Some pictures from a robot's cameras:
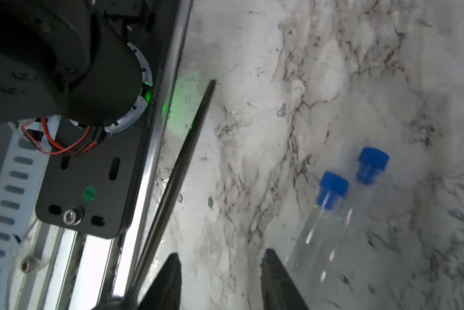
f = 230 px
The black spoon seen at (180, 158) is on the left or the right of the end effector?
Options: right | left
left
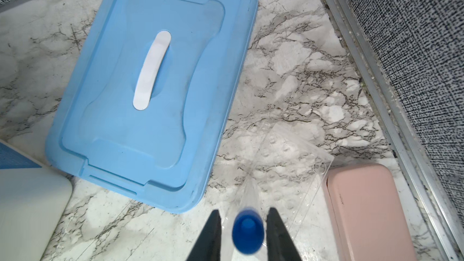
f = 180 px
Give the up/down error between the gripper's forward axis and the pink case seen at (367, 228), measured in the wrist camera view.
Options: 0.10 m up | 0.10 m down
0.10 m down
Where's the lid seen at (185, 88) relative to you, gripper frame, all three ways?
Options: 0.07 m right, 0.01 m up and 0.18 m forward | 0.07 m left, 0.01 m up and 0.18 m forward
0.07 m left, 0.01 m up and 0.18 m forward
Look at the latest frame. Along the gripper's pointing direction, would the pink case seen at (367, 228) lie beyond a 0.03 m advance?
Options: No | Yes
Yes
